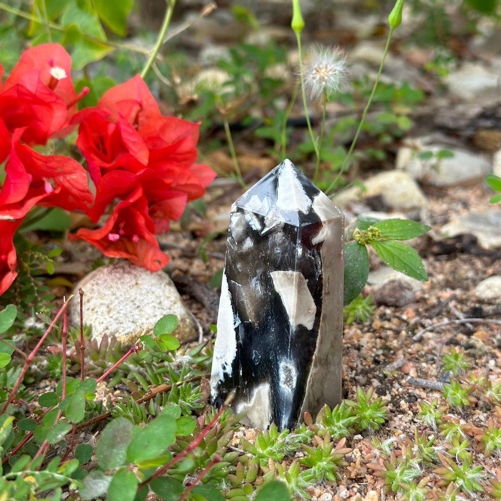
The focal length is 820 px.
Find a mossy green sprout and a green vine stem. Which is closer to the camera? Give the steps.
Mossy green sprout: pixel (368, 409), depth ≈ 29.0 cm
Green vine stem: pixel (362, 117), depth ≈ 32.7 cm
Comparison: 29.0 < 32.7
Closer to the camera: mossy green sprout
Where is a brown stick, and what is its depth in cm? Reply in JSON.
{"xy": [82, 335], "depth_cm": 27.9}
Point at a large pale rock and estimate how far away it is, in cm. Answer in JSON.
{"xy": [129, 302], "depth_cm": 33.7}
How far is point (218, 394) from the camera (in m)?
0.299
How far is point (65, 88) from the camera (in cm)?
33.2
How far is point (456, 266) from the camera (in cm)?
41.1
